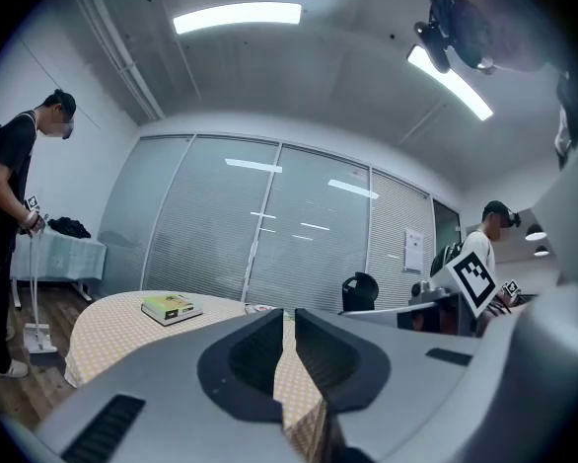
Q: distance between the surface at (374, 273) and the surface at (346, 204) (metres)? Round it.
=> 0.76 metres
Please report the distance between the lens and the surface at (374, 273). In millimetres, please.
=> 1352 millimetres
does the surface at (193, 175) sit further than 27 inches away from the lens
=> yep
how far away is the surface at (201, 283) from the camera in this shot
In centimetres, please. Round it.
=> 117 centimetres
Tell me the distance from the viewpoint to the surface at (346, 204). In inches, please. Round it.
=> 59 inches
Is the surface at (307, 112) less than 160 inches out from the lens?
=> yep
